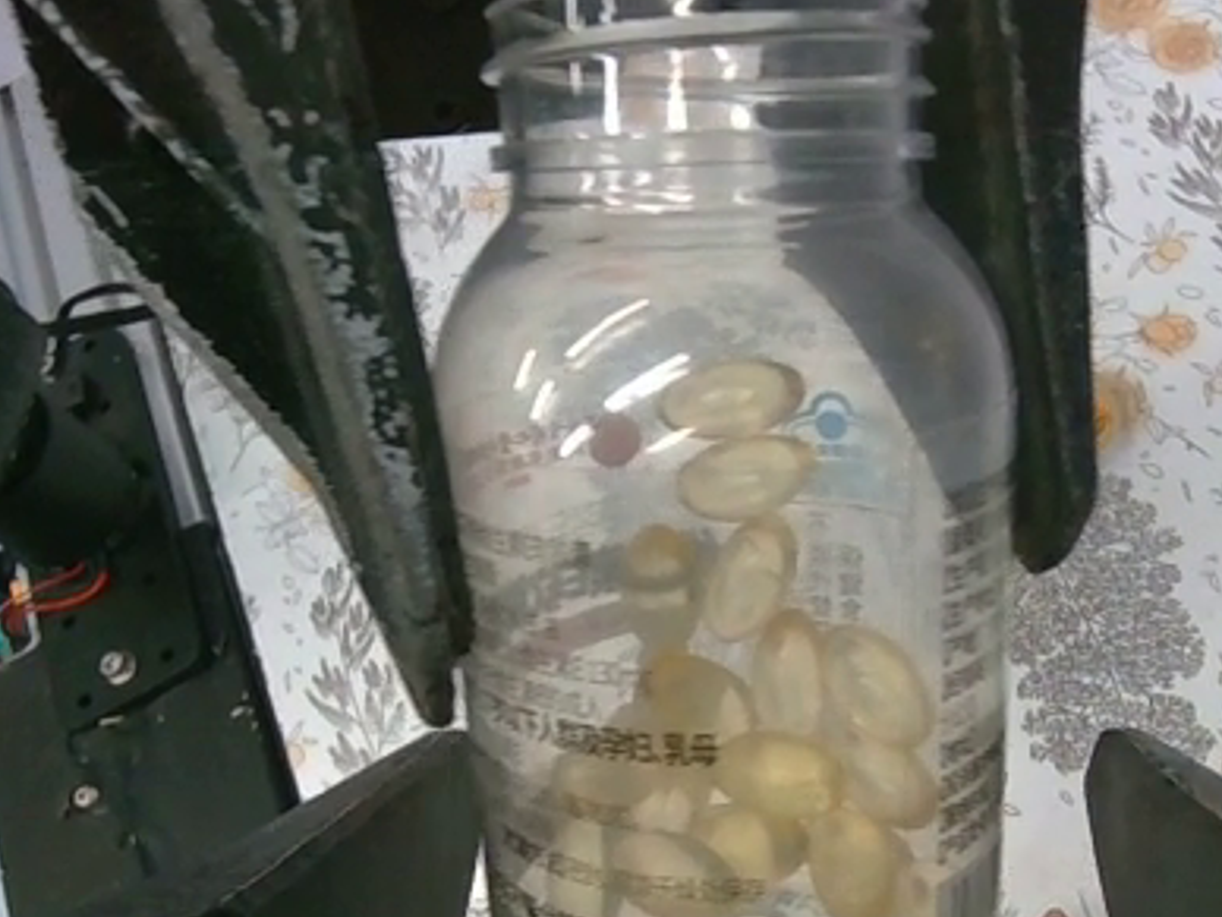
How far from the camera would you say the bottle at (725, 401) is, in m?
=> approx. 0.090 metres
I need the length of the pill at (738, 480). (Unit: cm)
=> approx. 1.0 centimetres
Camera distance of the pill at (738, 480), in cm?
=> approx. 9.1 centimetres
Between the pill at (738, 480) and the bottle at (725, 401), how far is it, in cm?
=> approx. 0.6 centimetres
